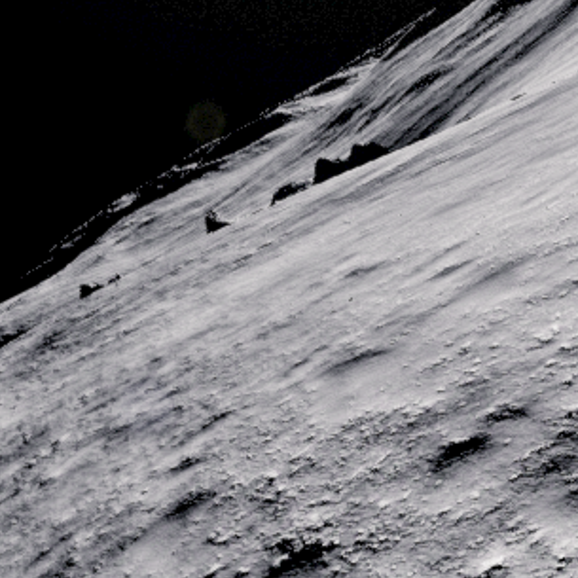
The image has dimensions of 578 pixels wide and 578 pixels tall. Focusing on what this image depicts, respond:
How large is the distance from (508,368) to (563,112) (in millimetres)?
12064

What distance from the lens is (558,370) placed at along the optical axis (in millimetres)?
4556

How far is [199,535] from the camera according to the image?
18.1ft

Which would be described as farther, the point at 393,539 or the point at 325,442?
the point at 325,442

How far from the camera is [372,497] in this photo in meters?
4.50

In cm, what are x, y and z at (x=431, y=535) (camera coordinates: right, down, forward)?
(77, 141, 383)

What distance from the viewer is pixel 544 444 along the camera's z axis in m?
3.97

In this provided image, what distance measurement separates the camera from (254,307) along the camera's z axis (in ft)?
45.9

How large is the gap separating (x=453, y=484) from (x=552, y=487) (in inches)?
25.3

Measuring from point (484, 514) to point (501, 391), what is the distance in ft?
3.96

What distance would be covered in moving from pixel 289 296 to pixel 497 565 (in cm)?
975

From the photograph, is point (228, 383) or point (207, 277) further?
point (207, 277)

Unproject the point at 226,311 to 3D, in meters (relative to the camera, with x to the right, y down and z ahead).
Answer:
(-1.70, 0.58, 15.66)

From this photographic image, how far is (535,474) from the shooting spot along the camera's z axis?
3786 millimetres

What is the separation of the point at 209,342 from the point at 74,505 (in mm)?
5404

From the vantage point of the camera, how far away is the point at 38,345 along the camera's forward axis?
41942mm

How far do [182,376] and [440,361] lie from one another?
723 centimetres

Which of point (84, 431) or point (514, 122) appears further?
point (514, 122)

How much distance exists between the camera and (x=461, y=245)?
8.96 metres

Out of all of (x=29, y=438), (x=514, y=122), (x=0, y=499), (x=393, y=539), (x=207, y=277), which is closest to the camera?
(x=393, y=539)

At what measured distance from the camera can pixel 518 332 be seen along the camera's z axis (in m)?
5.43

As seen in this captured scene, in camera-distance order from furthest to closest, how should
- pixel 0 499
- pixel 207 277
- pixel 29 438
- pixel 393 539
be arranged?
pixel 207 277 → pixel 29 438 → pixel 0 499 → pixel 393 539

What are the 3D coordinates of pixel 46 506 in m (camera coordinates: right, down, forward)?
(-3.93, 3.51, 9.47)
